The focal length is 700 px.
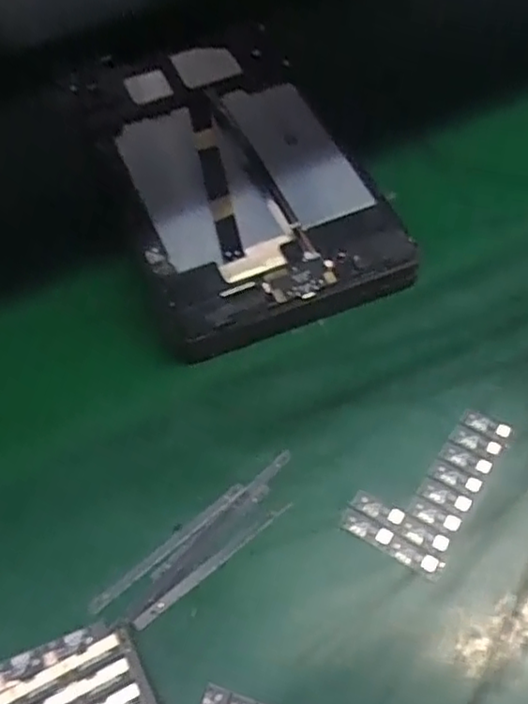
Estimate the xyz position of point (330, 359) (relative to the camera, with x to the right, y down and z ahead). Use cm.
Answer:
(3.8, 0.4, 40.1)

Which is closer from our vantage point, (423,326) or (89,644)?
(89,644)

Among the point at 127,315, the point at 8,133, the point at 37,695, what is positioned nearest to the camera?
the point at 37,695

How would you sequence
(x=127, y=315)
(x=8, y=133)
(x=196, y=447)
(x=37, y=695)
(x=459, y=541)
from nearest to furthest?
(x=37, y=695)
(x=459, y=541)
(x=196, y=447)
(x=127, y=315)
(x=8, y=133)

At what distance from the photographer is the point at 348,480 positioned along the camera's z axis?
1.165 ft

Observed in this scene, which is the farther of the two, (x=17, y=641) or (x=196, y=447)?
(x=196, y=447)

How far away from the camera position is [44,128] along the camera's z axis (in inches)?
19.07

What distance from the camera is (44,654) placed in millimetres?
313

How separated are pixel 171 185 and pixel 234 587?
0.837 ft

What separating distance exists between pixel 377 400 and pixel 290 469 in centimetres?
6.3

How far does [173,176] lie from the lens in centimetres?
45.8

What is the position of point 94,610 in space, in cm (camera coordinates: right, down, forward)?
(-8.2, 12.5, 32.8)

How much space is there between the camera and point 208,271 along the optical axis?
411 mm

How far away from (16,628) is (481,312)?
0.300 meters

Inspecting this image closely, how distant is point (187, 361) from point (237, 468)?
0.072m

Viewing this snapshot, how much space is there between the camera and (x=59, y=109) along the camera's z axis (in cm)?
49.6

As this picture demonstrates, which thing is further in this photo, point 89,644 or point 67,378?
point 67,378

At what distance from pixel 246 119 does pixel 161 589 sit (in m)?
0.316

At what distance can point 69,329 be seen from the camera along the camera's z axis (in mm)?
416

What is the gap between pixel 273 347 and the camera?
16.20 inches

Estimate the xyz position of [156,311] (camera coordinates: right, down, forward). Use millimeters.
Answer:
(-63, -23, 410)

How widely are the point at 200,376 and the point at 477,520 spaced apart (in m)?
0.168

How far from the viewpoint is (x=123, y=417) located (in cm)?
38.5
